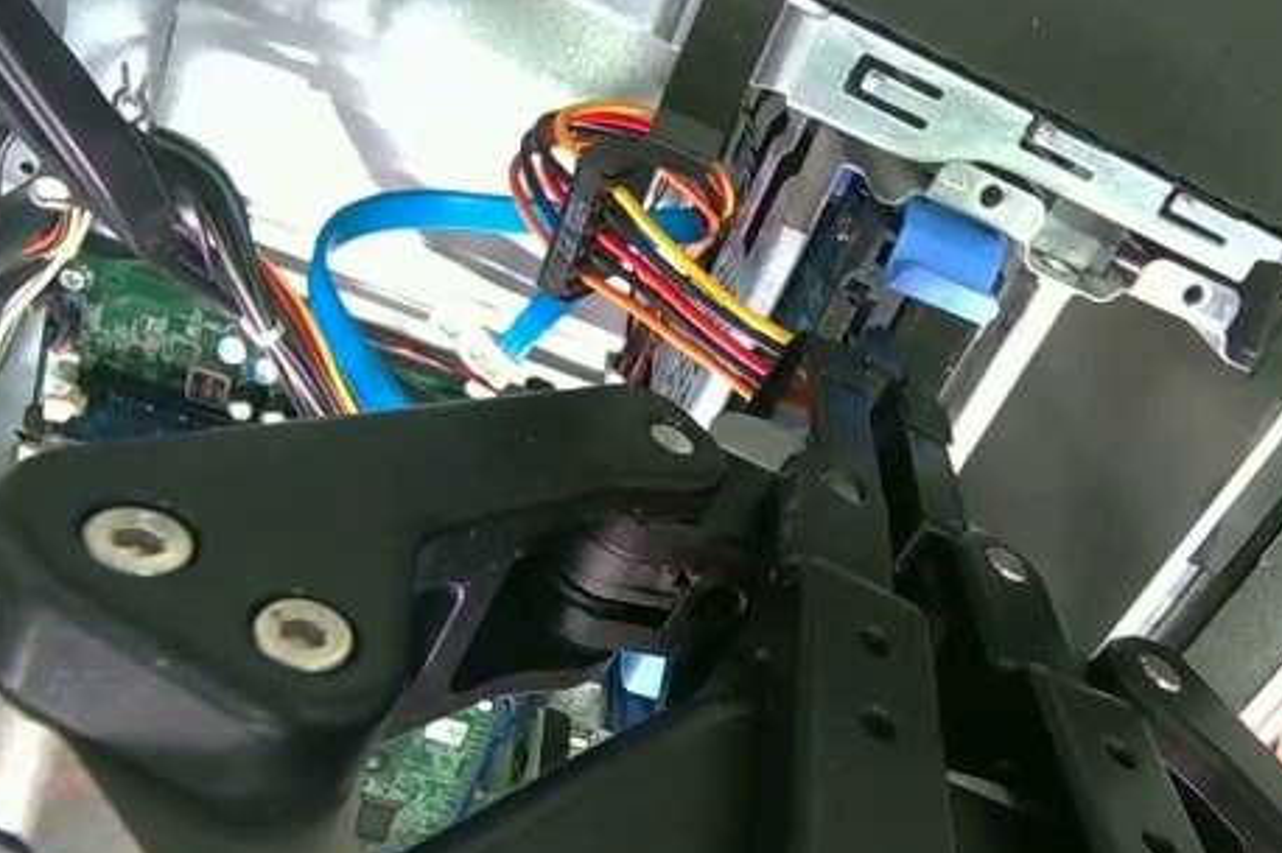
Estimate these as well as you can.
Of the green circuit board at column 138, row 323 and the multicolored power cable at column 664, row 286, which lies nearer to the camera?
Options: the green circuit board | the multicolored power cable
the multicolored power cable
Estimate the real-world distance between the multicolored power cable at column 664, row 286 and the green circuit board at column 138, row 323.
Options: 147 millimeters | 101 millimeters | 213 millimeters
213 millimeters
